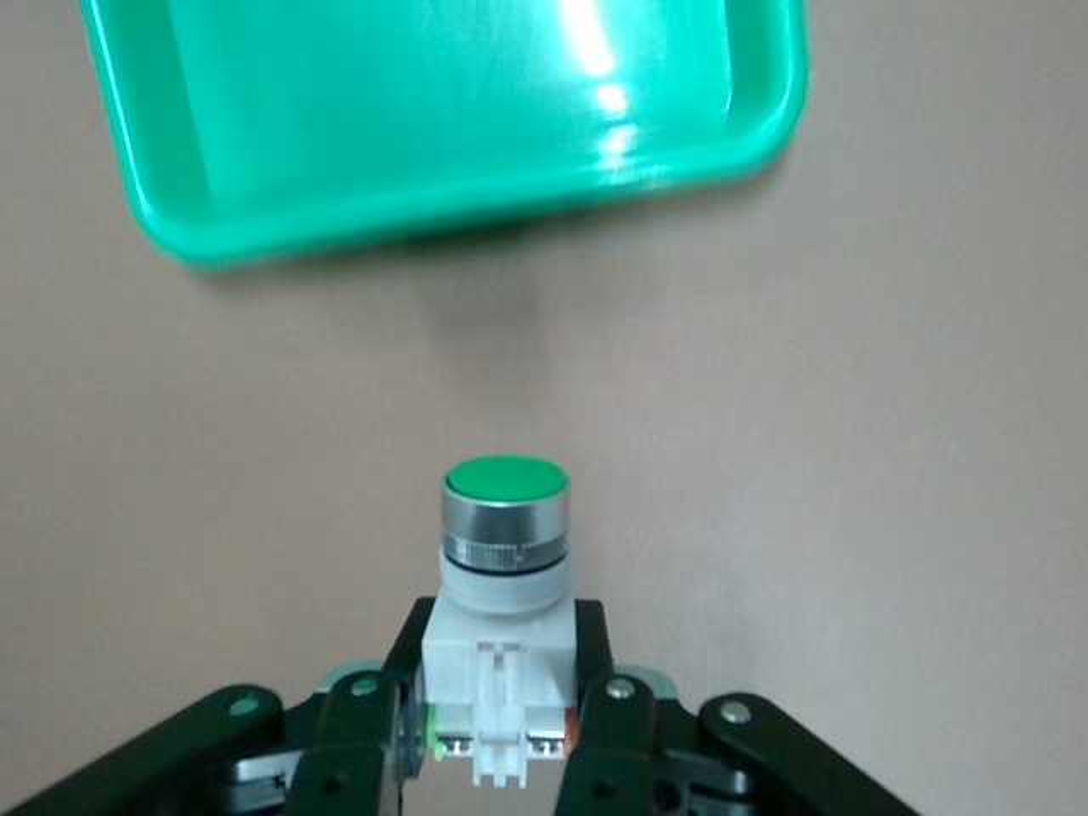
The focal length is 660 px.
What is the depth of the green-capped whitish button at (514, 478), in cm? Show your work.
Real size ≈ 2.3 cm
Opposite edges: (447, 478), (566, 478)
Apparent size = 566 − 447 = 119 px
Distance = focal length × real size / apparent size = 660 × 2.3 / 119 = 12.8 cm
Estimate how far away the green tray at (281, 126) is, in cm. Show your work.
Real size ≈ 24.7 cm
Opposite edges: (113, 131), (791, 131)
Apparent size = 791 − 113 = 678 px
Distance = focal length × real size / apparent size = 660 × 24.7 / 678 = 24.0 cm
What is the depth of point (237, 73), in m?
0.26
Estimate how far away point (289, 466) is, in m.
0.29
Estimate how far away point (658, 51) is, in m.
0.24
